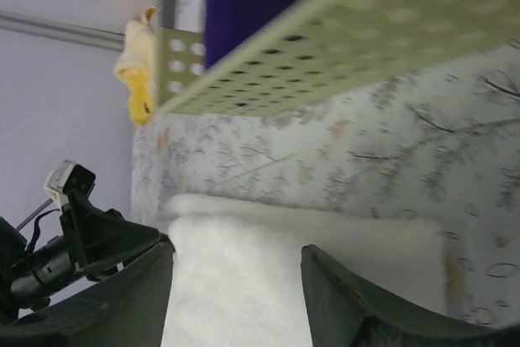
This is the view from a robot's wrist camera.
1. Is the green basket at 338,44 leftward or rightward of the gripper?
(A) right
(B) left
(A)
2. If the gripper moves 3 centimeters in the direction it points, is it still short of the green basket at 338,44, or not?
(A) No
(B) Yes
(B)
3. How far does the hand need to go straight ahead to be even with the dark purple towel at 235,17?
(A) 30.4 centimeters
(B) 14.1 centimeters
(B)
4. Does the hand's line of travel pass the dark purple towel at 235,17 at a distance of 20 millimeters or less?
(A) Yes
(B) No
(B)
